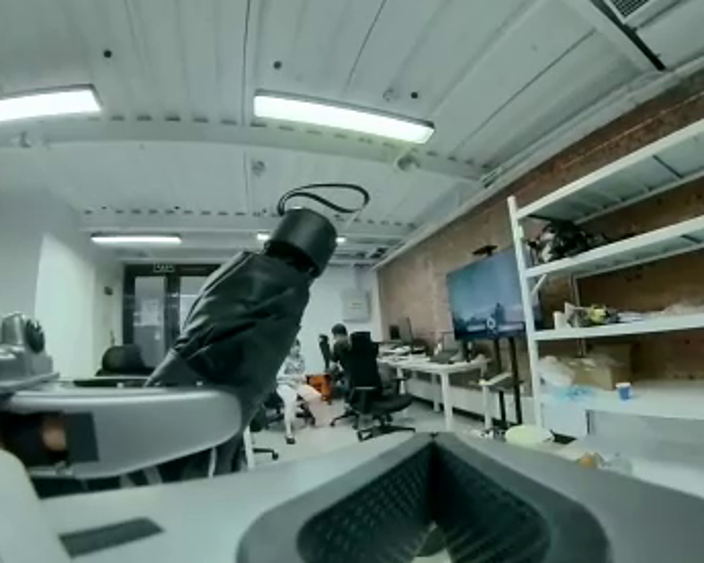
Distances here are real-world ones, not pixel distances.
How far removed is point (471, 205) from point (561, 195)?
1745 mm

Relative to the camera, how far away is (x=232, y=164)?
10.240 feet

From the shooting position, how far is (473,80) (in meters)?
1.913

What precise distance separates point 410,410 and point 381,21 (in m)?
4.126

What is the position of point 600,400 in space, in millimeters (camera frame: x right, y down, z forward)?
(1299, 661, 1238)

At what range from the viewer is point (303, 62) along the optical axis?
1.870 meters

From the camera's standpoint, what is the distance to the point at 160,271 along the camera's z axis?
18.491 feet

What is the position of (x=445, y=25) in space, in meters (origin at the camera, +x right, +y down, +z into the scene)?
(0.460, -1.549, 1.495)

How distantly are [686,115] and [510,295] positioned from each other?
1.822 metres

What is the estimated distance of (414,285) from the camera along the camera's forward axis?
4.668 metres

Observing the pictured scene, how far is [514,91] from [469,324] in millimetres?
2063

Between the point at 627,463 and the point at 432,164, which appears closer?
the point at 627,463

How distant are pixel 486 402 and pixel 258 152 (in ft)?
10.785

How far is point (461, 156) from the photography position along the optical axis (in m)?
2.911

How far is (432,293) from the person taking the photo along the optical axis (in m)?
4.134

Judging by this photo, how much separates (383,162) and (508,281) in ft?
5.091

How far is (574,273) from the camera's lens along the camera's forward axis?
1.819 m

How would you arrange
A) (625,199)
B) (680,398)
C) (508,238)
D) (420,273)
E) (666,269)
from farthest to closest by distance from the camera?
(420,273), (508,238), (625,199), (666,269), (680,398)

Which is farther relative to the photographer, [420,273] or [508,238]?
[420,273]

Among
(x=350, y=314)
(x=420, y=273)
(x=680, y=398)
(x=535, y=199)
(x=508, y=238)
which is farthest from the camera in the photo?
(x=350, y=314)

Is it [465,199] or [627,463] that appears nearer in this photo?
[627,463]

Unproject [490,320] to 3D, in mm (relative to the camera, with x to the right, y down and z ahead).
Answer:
(1162, 337, 2431)

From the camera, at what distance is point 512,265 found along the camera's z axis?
2.166 metres
